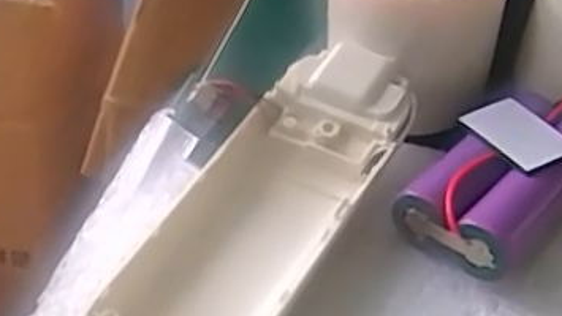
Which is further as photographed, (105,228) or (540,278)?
(105,228)

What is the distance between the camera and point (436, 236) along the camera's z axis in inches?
9.26

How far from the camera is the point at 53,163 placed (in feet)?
2.540

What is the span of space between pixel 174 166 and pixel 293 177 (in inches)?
1.72

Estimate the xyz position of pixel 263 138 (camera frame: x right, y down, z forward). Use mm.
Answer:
(-5, -6, 264)

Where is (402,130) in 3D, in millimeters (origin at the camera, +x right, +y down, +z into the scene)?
(35, -8, 255)

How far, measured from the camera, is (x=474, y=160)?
0.245 metres

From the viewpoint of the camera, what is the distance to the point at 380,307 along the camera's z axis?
0.238 meters

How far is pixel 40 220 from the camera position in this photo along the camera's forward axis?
0.785 metres

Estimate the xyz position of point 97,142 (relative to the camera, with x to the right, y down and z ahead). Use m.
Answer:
(-0.132, -0.012, 0.677)

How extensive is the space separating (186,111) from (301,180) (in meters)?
0.039

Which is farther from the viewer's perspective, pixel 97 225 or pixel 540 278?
pixel 97 225

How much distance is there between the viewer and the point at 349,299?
242 mm

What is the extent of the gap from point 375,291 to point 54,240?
0.583 metres

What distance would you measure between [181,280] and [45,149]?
0.562 metres

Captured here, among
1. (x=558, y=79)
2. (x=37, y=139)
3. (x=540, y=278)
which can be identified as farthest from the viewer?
(x=37, y=139)

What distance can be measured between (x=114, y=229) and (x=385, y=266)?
0.260 ft

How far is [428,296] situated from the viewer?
23.9cm

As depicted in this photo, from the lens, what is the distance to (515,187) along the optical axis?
0.778 feet

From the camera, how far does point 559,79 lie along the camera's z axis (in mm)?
268

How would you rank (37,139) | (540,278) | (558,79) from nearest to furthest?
(540,278) → (558,79) → (37,139)

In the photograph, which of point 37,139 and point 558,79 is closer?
point 558,79
